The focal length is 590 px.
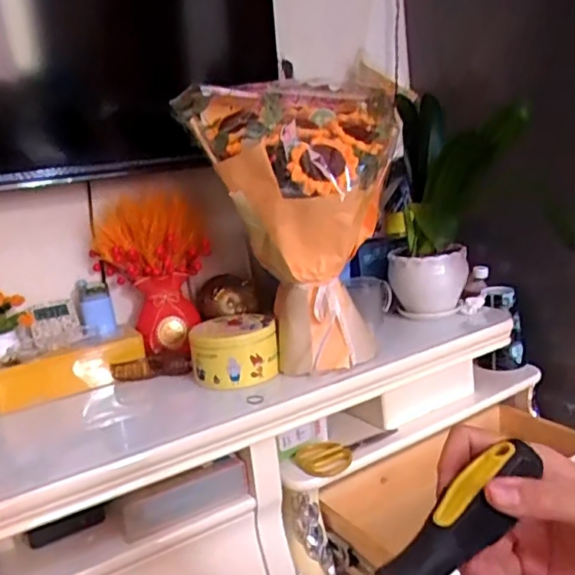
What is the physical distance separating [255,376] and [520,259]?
0.70m

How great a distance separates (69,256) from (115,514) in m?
0.43

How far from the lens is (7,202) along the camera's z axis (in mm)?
929

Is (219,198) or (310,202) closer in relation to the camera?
(310,202)

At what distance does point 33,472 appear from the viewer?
1012 mm

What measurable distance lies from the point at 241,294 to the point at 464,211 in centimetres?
42.3

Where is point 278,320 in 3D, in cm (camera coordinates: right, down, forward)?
(-1.4, 5.4, 95.5)

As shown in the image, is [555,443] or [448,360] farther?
[555,443]

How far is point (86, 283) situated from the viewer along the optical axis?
1.00 metres

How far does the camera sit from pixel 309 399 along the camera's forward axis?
2.688 ft

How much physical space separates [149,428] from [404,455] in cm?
45.3

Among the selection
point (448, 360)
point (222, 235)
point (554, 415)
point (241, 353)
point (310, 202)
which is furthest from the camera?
point (554, 415)

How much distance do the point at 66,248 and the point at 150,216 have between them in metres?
0.17

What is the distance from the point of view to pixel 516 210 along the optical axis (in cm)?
110.6

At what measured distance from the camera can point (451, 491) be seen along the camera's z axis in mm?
286

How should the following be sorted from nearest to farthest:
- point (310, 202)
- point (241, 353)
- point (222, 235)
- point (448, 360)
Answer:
point (310, 202), point (241, 353), point (448, 360), point (222, 235)

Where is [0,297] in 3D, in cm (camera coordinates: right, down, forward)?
(-42.8, 1.5, 88.3)

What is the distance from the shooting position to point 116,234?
3.206 ft

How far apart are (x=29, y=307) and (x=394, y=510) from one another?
0.71 meters

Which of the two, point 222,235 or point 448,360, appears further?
point 222,235

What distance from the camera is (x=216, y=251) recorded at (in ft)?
3.74

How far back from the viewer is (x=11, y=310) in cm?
90.7

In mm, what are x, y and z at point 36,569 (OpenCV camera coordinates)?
(-311, 349, 734)
